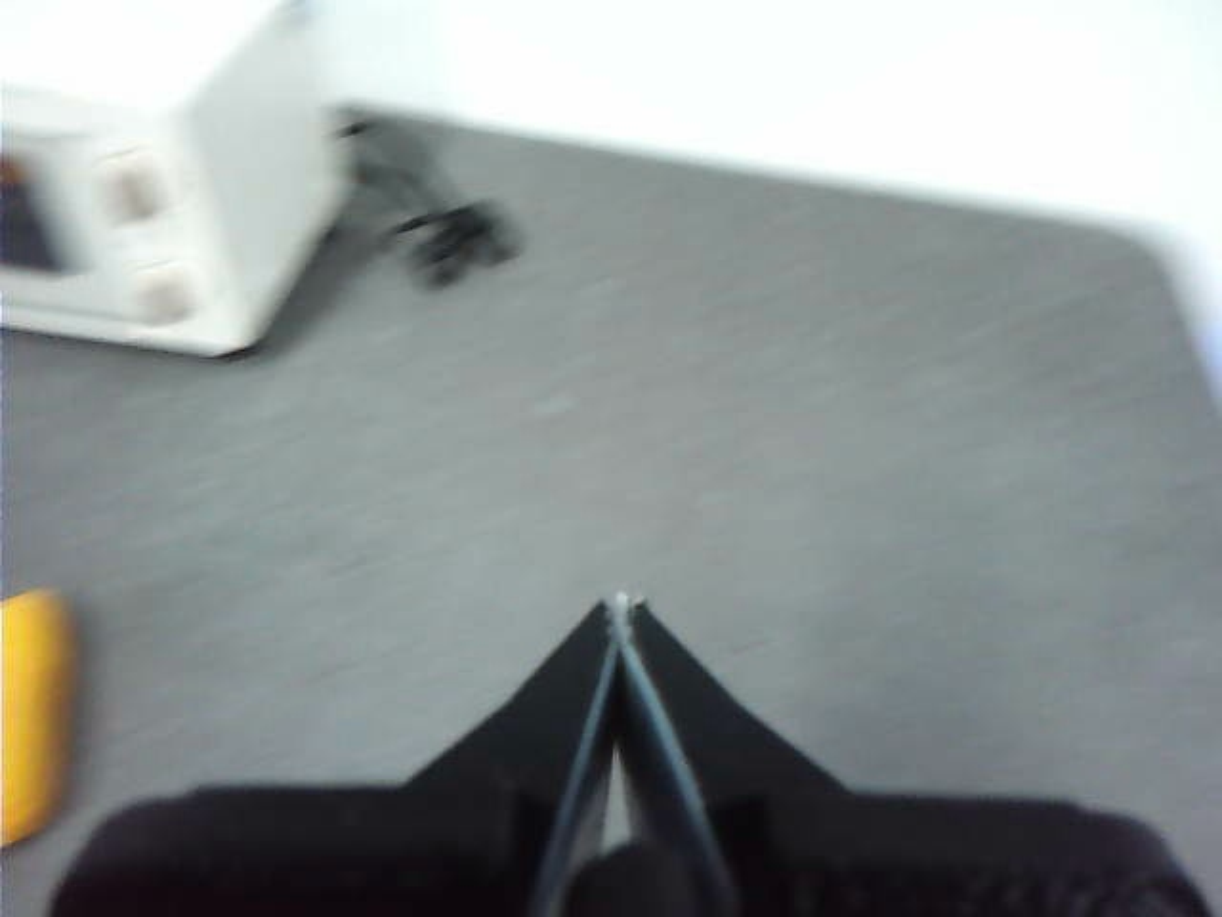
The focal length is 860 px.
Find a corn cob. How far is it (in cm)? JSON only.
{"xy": [33, 734], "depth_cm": 39.9}
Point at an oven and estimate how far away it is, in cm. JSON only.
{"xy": [163, 213], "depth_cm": 47.8}
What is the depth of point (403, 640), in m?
0.488
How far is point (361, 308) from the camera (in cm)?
67.0
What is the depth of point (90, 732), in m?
0.436
